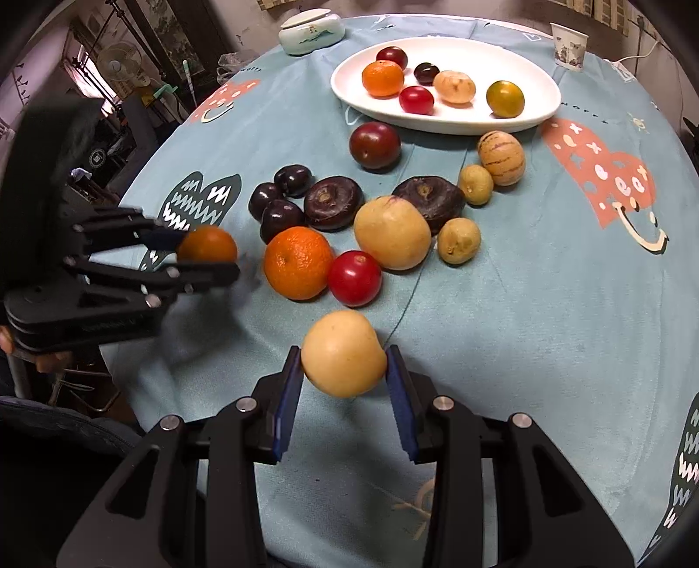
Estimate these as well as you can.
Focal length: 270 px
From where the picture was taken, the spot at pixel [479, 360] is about 132 mm away.
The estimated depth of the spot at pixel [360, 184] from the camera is 201 mm.
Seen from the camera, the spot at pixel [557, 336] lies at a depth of 122 mm.
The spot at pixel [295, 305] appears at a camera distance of 173 mm.
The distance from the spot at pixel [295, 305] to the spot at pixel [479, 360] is 117 mm.
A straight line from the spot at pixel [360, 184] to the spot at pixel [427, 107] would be 99 mm long.
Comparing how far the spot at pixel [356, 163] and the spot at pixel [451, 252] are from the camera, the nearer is the spot at pixel [451, 252].
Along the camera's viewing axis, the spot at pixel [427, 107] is 192 mm out.
